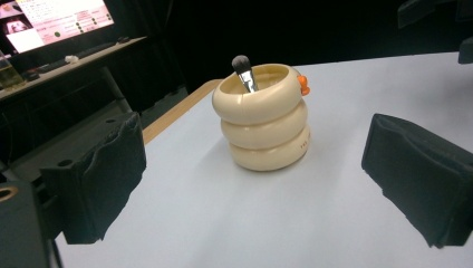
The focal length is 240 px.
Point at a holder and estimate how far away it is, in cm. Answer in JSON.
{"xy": [263, 120], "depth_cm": 24.4}
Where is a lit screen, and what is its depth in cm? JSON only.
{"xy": [52, 19], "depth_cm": 137.6}
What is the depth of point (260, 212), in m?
0.241
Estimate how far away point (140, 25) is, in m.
2.156
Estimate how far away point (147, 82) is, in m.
2.365
